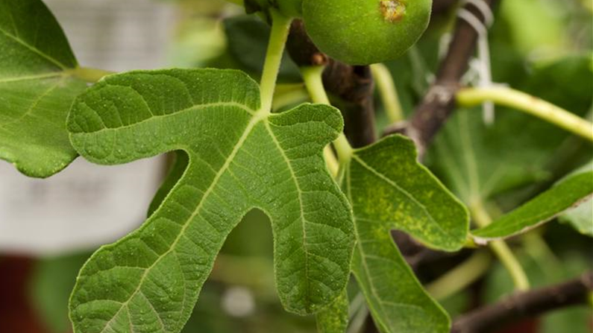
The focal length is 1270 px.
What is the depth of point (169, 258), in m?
0.320
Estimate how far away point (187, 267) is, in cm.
32.1
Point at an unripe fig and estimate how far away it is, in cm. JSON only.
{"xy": [367, 10], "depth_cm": 31.4}
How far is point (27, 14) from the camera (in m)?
0.377
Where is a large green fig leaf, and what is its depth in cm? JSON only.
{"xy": [204, 203], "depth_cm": 32.5}
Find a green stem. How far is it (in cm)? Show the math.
Location: (274, 57)
Endpoints: (264, 110), (281, 14)
Apparent size = sqrt((281 - 264)^2 + (110 - 14)^2) = 97 px
Physical size ≈ 2.7 cm
Depth = focal length * physical size / apparent size = 1270 * 2.7 / 97 = 35.4 cm
